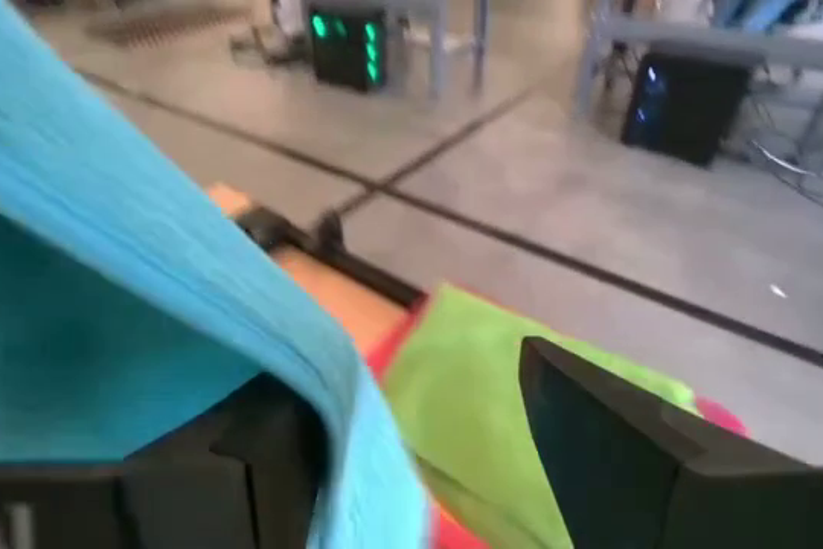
Measure the sideways offset of the teal towel seen at (163, 292) from the jaws. (Unit: centimeters)
Left: 4.1 cm.
Which vertical way does the arm shift, in its camera's picture, to aim straight at the bright green towel seen at (450, 378)?
Down.
In the wrist-mounted camera's picture, how far above or below the tool's aim does the teal towel seen at (163, 292) appear, in centimeters?
Up: 3.1 cm.
Is the bright green towel seen at (450, 378) leftward or rightward of the gripper?
Right.
After a 30 cm push forward along its pointing axis, is the end effector still shy of the bright green towel seen at (450, 378)? Return a boolean.
False
